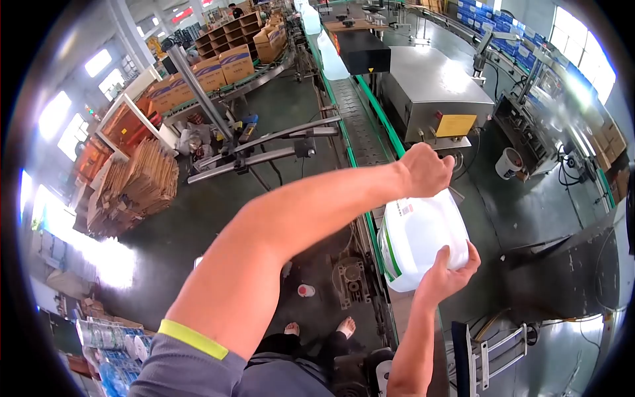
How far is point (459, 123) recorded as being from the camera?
0.761m

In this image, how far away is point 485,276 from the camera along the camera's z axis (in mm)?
1225

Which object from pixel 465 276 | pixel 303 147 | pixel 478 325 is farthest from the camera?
pixel 478 325

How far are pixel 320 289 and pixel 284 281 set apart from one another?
11.80 inches

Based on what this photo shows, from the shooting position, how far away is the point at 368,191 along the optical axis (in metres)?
0.252

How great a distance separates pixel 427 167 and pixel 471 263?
188 millimetres

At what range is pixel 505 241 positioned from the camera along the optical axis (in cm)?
149.0

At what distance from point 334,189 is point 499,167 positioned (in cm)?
245.7

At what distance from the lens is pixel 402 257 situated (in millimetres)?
396

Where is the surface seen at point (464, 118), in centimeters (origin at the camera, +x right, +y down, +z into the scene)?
(60.7, -42.0, 72.8)

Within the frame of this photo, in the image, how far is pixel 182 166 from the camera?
7.441 ft

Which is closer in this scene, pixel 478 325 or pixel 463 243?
pixel 463 243

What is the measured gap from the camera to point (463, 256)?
293 millimetres

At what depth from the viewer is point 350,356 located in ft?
1.691

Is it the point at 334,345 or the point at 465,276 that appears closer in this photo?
the point at 465,276

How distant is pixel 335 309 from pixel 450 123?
4.616ft

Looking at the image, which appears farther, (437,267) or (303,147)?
(303,147)

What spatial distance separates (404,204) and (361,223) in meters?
0.330

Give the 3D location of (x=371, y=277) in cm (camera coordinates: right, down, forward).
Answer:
(13.0, 23.1, 65.5)

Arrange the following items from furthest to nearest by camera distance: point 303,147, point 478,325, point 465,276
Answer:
point 478,325 → point 303,147 → point 465,276

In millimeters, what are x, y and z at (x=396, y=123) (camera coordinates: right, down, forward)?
(310, -426, 915)

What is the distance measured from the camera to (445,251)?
31.0 cm

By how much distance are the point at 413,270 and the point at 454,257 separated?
9.3 cm
